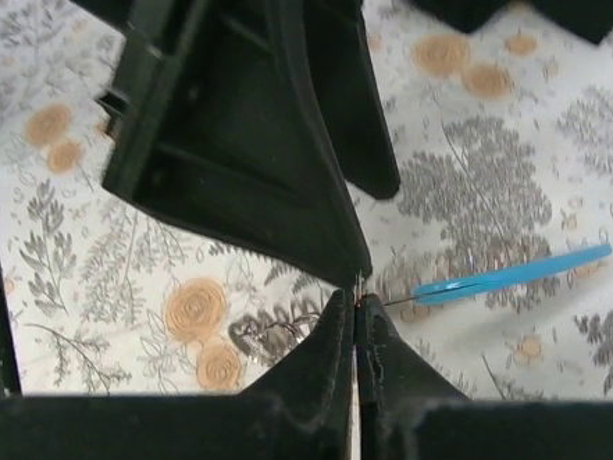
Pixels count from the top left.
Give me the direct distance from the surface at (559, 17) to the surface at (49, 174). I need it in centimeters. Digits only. 37
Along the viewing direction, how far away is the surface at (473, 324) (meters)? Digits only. 0.28
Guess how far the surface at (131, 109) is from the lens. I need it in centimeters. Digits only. 14
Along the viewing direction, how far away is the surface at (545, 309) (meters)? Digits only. 0.28
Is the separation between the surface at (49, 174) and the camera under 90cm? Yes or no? yes
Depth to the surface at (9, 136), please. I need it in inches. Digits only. 17
